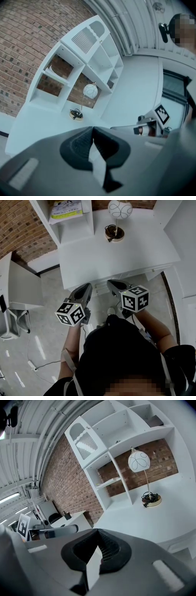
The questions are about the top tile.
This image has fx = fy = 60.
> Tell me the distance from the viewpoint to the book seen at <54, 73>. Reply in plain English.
Looking through the camera, the book seen at <54, 73> is about 30.6 cm away.
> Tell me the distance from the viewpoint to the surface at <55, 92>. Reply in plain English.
Looking through the camera, the surface at <55, 92> is about 61.4 cm away.
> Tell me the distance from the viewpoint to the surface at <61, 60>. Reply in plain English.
Looking through the camera, the surface at <61, 60> is about 54.2 cm away.
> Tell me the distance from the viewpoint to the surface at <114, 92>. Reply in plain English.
Looking through the camera, the surface at <114, 92> is about 130.5 cm away.
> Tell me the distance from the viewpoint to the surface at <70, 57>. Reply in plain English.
Looking through the camera, the surface at <70, 57> is about 43.7 cm away.
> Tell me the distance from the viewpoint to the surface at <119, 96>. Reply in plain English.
Looking through the camera, the surface at <119, 96> is about 122.1 cm away.
